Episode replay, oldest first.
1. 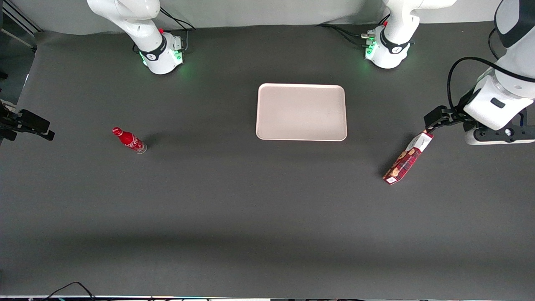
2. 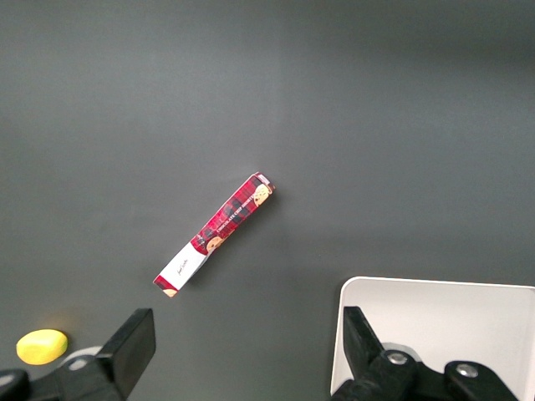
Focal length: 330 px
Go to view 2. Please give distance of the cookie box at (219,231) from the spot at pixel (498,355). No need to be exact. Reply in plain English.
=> Close to 23 in.
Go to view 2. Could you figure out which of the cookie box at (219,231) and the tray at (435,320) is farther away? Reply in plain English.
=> The tray is farther.
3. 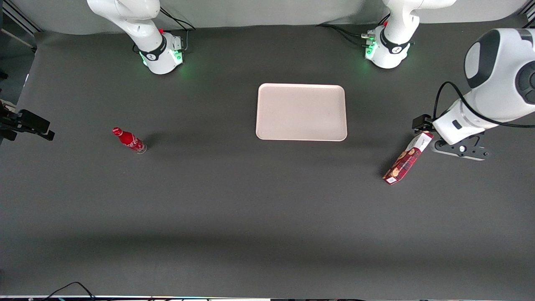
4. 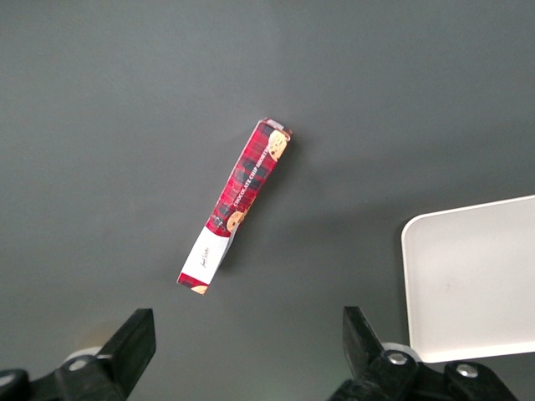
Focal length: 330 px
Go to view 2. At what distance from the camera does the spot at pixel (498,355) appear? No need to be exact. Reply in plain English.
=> 24 in, roughly.
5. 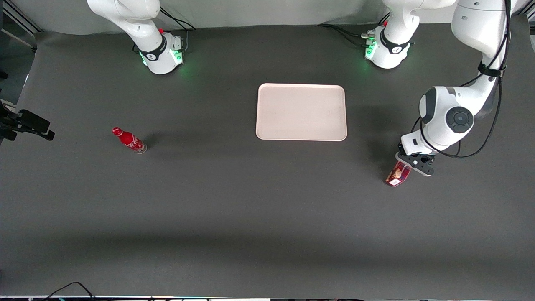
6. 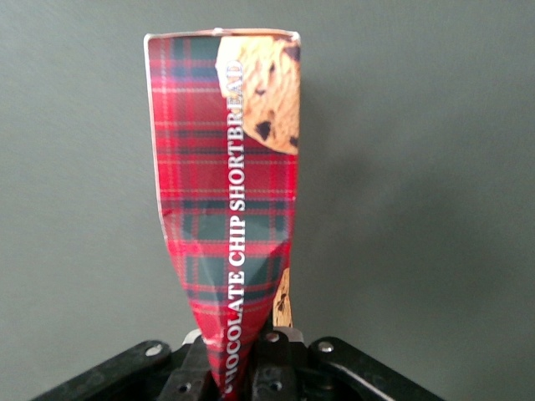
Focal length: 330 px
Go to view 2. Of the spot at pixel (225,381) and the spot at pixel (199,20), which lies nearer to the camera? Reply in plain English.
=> The spot at pixel (199,20), it seems.
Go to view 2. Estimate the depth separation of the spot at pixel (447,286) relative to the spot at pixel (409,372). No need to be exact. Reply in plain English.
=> 19 in more distance.
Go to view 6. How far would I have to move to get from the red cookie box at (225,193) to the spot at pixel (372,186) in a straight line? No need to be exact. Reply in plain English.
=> The distance is about 5 in.
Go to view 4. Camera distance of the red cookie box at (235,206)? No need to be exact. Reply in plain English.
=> 15 in, roughly.
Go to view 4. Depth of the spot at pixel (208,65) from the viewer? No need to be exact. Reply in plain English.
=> 16 in from the camera.
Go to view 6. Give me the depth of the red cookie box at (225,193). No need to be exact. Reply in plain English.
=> Estimated at 3 in.
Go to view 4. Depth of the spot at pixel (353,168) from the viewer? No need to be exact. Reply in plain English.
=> I'd estimate 18 in.
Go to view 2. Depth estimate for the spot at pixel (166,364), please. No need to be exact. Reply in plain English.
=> 24 in, roughly.
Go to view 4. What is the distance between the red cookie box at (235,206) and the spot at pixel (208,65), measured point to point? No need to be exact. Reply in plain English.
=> They're about 7 in apart.
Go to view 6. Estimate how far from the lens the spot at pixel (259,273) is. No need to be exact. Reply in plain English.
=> Somewhere near 3 in.
